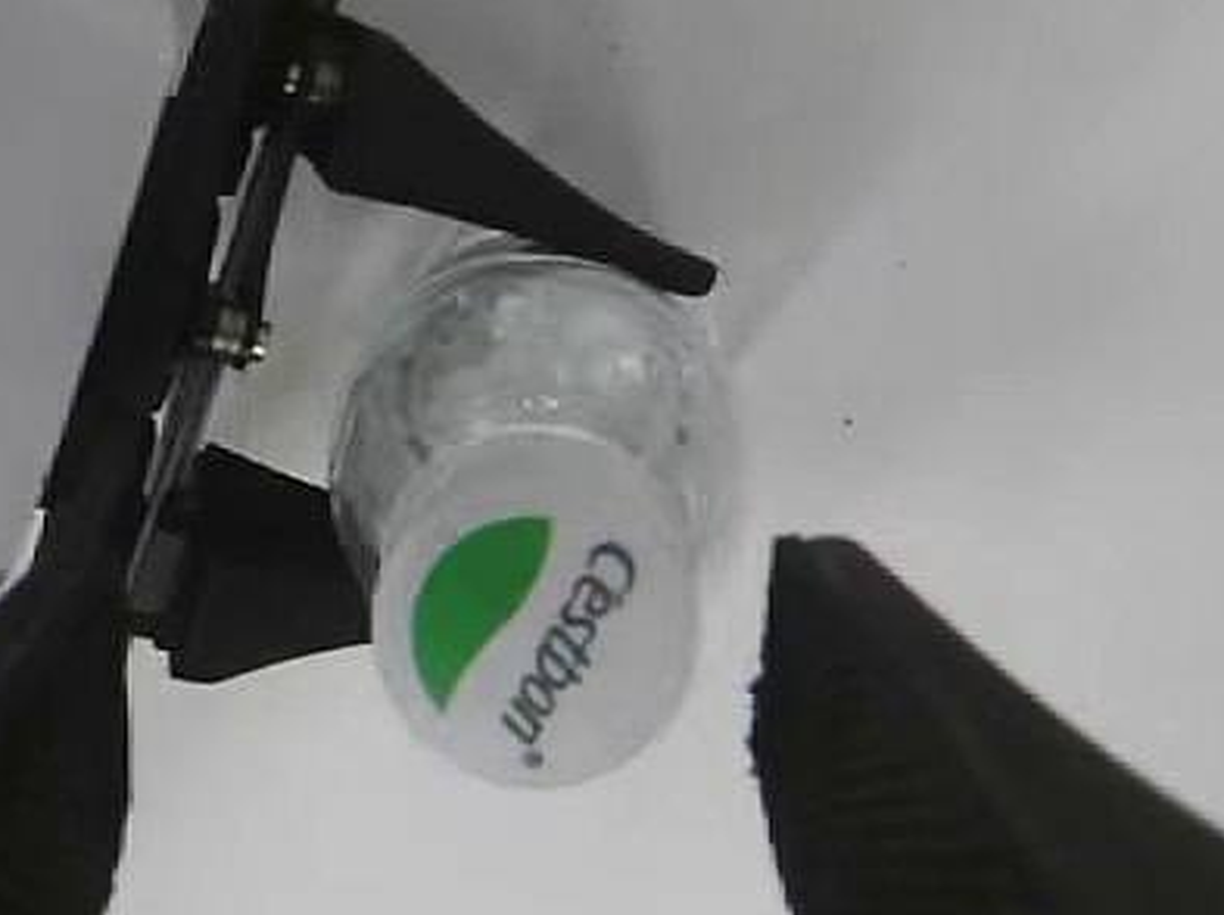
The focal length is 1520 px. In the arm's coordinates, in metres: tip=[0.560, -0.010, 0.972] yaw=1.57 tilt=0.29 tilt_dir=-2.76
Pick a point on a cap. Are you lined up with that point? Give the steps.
Cap: pixel (540, 617)
Spot straight below the gripper: (468, 586)
Error right in the picture: about 0.007 m
Error up in the picture: about -0.002 m
Picture right, in the arm's axes = (cos(yaw), sin(yaw)) = (cos(1.57), sin(1.57)) = (0.001, 1.000)
Picture up, in the arm's axes = (-sin(yaw), cos(yaw)) = (-1.000, 0.001)
Move = error right * picture right + error up * picture up = 0.007 * (0.001, 1.000) + (-0.002) * (-1.000, 0.001) = (0.002, 0.007) m
Goal = tip + move = (0.560, -0.010) + (0.002, 0.007) = (0.562, -0.003) m
Length of the move = sqrt(0.002^2 + 0.007^2) = 0.007 m
Lined up (within 0.02 m)? 0.007 < 0.02, so yes
